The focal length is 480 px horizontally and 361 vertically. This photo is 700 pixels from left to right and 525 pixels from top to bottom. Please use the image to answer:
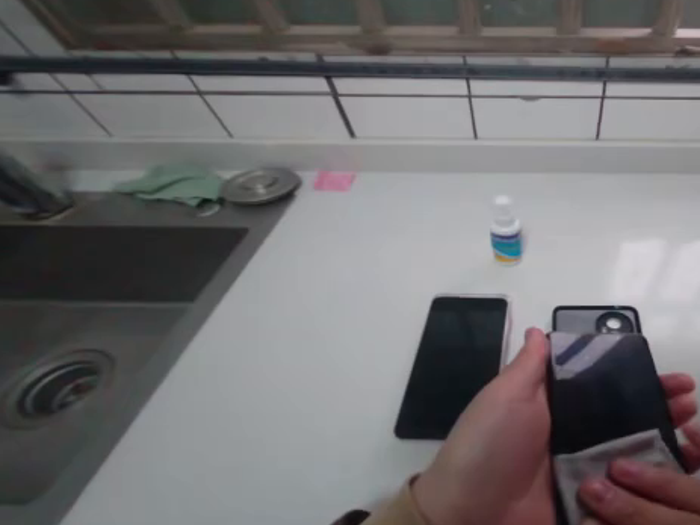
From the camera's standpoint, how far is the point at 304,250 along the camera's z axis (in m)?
0.588

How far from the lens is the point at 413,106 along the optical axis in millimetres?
551

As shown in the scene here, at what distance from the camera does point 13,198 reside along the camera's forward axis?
2.179ft

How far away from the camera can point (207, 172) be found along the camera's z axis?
69.6 centimetres

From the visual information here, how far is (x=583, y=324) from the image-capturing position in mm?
410

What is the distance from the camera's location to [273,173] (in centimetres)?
65.1

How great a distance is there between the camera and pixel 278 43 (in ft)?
1.702

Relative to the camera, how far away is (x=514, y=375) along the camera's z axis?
11.34 inches

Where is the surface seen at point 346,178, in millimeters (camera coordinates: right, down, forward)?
(-7, -137, 636)

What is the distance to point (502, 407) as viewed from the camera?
0.899ft
